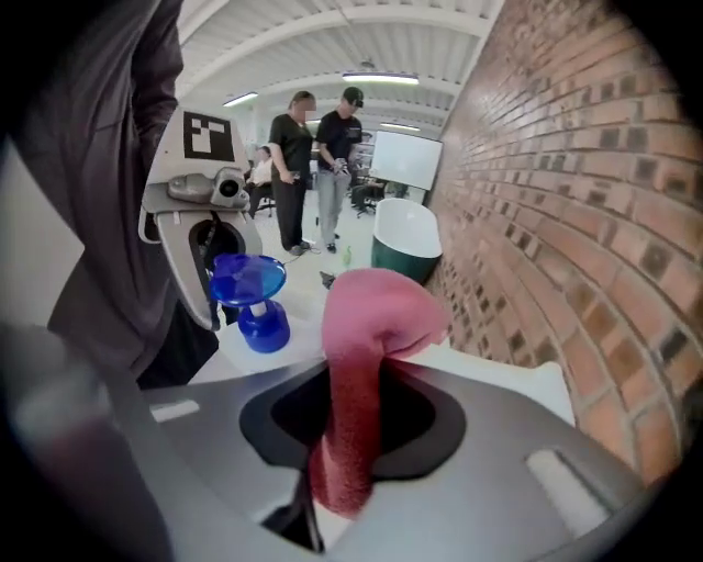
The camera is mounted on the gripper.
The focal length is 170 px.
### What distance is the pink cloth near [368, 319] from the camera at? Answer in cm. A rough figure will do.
9cm.

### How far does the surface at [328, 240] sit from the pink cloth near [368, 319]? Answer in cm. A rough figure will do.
209cm.

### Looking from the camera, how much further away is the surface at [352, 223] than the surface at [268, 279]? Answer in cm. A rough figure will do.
283cm.

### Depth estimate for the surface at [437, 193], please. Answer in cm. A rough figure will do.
209cm.

